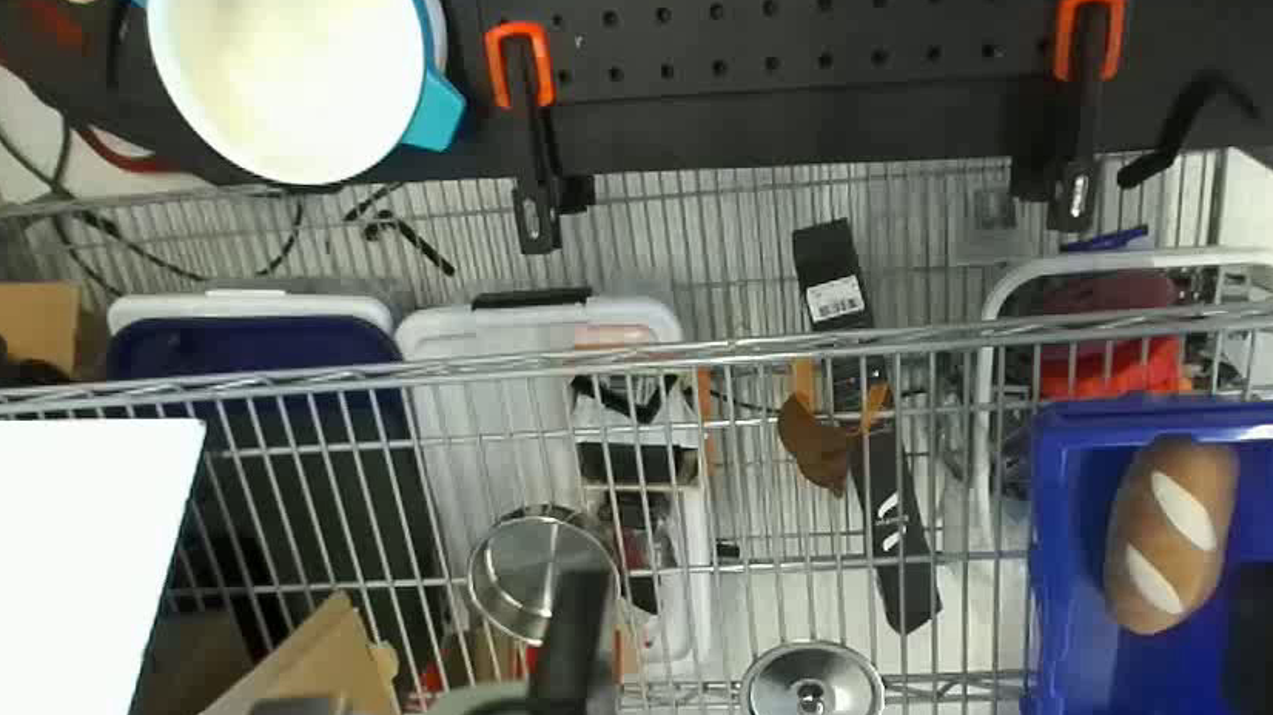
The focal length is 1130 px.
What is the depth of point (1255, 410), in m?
0.587
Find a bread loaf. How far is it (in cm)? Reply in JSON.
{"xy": [1178, 486], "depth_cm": 60.9}
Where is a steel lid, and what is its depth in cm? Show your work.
Position in the image: (816, 691)
Opposite edges: (743, 697), (882, 697)
Apparent span = 882 − 743 = 139 px
Actual span ≈ 9.2 cm
Depth = focal length × actual span ÷ apparent span = 1130 × 9.2 ÷ 139 = 74.8 cm
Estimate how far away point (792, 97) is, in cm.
56.0
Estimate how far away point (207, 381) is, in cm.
82.3
